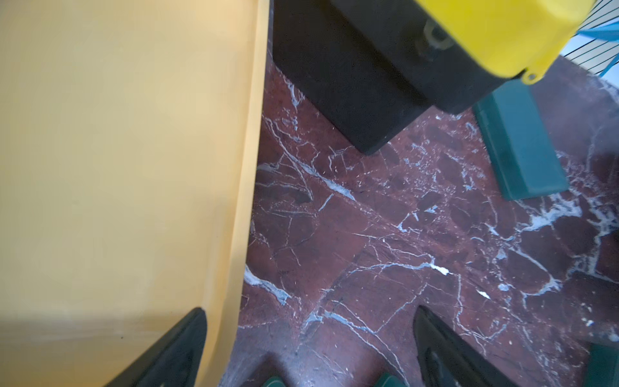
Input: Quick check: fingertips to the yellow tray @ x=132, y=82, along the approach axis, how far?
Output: 14.2 centimeters
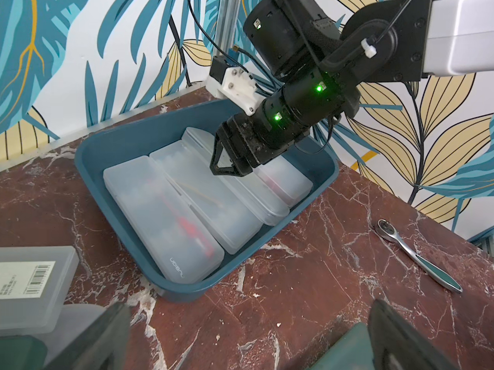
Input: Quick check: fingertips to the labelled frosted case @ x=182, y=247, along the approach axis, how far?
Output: 18.0 centimeters
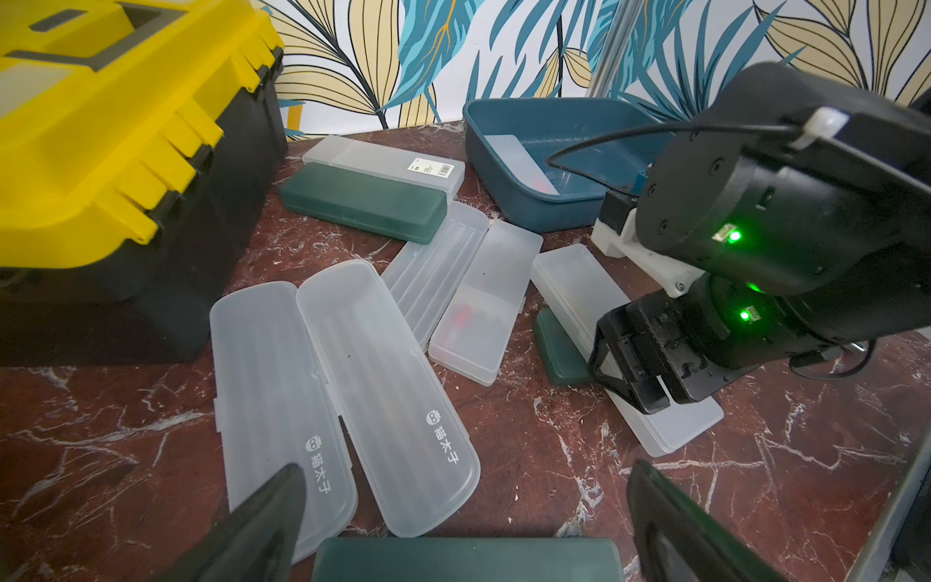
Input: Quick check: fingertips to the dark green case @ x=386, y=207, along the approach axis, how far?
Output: 31.2 centimeters
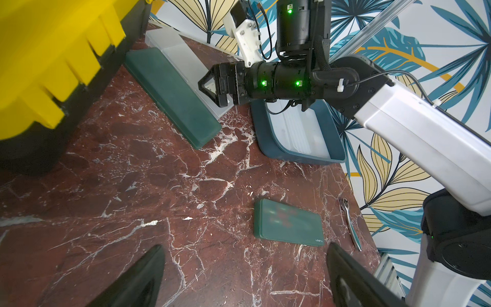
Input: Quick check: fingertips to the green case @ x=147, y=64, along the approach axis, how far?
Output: 28.2 centimeters
